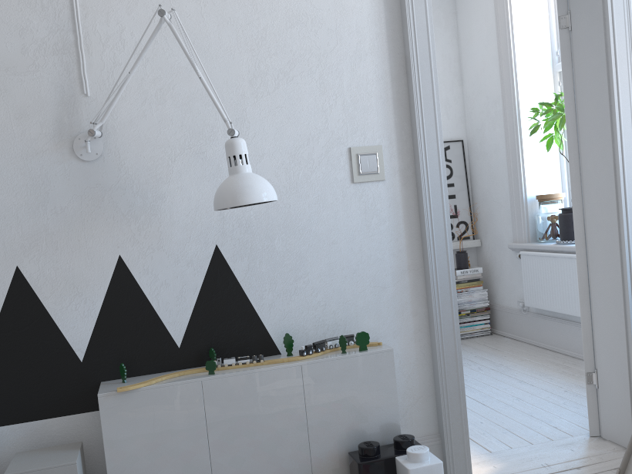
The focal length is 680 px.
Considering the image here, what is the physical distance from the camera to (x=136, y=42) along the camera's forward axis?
229 cm

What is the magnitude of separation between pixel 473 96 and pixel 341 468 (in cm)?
389

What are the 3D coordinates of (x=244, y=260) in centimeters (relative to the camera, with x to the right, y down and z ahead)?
(-25, 8, 238)

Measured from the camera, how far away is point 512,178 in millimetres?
5000

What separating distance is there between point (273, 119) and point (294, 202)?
0.30 m

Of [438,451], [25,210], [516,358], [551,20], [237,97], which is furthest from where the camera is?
[551,20]

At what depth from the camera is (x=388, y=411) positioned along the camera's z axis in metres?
2.33

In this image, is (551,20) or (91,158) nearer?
(91,158)

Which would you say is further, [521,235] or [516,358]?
[521,235]

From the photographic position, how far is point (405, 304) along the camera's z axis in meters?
2.53

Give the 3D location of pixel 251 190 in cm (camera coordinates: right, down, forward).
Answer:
(-19, -14, 206)

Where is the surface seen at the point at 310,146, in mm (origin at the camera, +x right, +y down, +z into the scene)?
(-20, -322, 2436)

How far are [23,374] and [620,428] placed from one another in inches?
92.0

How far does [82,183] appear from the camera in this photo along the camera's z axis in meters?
2.25

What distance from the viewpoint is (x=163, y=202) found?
7.60 feet

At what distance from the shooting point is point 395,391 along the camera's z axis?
2338 millimetres

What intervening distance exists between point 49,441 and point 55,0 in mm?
1422

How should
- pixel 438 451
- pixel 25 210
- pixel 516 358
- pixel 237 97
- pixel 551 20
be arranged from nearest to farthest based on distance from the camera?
pixel 25 210 < pixel 237 97 < pixel 438 451 < pixel 516 358 < pixel 551 20

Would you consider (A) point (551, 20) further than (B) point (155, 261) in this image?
Yes

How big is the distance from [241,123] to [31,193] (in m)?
0.72

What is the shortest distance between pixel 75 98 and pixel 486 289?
3916mm

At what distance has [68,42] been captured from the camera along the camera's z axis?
2.24 m

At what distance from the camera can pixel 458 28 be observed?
18.4 ft
